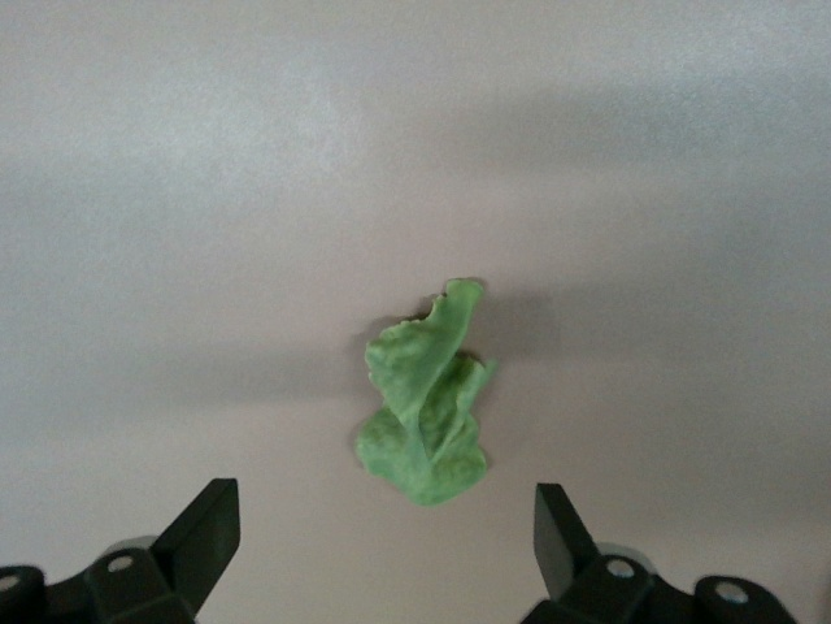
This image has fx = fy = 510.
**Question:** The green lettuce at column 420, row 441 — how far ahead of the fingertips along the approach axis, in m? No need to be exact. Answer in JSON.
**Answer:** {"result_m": 0.08}

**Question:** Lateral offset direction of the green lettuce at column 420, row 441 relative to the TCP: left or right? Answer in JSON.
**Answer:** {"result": "right"}

